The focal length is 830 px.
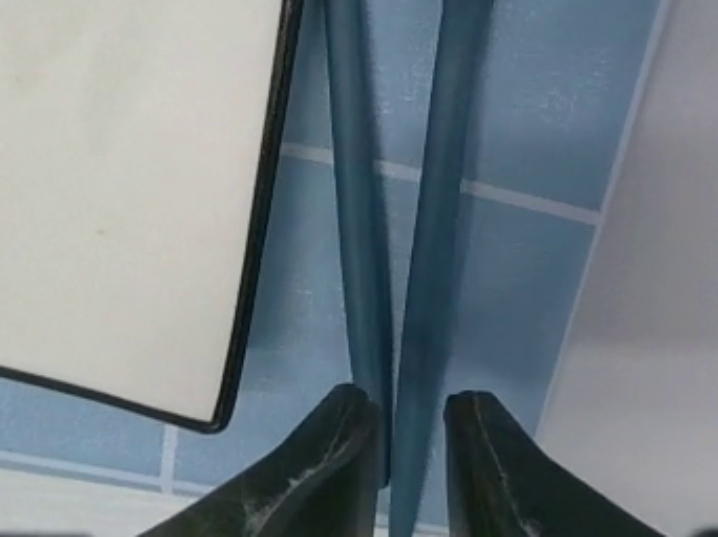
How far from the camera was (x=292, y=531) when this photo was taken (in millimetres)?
81

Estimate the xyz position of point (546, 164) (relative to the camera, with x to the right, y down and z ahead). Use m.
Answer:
(0.038, -0.021, 0.163)

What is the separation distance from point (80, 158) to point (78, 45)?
0.83 inches

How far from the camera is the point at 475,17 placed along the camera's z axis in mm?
152

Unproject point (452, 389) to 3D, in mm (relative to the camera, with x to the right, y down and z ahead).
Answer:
(21, 27, 183)

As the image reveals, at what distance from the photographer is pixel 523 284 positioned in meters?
0.173

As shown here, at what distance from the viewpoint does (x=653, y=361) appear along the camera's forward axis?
18.3cm

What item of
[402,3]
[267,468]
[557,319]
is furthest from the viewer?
[557,319]

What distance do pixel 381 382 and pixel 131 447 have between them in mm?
63

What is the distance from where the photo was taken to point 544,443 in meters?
0.193

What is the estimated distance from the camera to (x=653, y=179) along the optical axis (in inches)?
6.57

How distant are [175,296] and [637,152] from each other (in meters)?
0.098

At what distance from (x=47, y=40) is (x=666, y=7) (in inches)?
4.53

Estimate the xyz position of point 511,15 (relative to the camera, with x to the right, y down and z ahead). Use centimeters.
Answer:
(2.9, -4.7, 15.3)

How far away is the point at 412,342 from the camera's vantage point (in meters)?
0.176

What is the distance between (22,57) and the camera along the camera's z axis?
15.9cm

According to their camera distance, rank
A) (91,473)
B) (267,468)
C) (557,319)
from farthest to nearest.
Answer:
(91,473), (557,319), (267,468)

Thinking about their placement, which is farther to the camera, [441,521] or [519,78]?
[441,521]

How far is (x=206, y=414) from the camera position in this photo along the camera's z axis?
17.1 centimetres

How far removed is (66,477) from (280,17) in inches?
4.76

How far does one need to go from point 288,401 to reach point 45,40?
0.292ft

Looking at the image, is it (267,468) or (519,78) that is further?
(519,78)

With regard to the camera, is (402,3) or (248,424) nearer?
(402,3)
